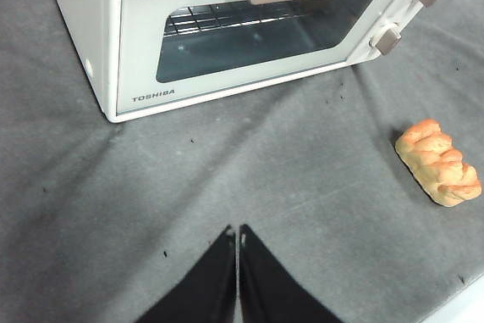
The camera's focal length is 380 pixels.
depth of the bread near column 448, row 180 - 42.6 cm
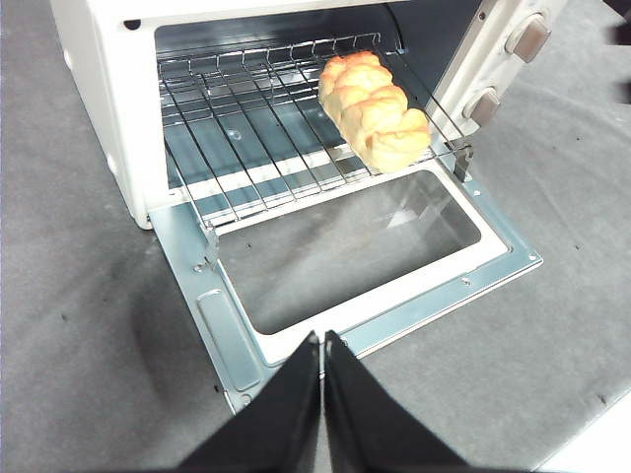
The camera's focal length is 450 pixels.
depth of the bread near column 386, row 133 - 33.4 cm
